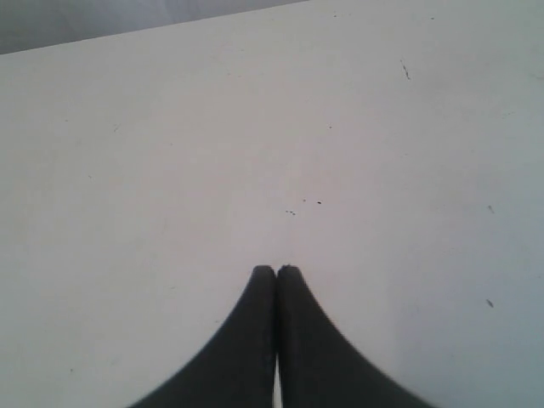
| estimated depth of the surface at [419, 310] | 24.4cm |
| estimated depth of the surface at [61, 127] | 47.0cm |
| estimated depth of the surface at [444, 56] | 44.8cm |
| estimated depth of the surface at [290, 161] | 35.9cm |
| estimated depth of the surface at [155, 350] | 25.5cm |
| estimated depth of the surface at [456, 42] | 46.7cm |
